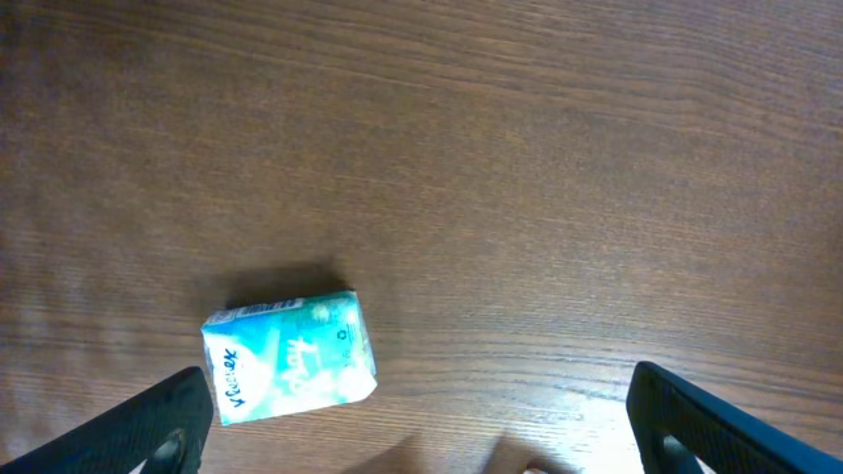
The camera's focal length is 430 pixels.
gripper opening for the teal packet (centimeters): 7
the teal packet distance from lens (centimeters): 20
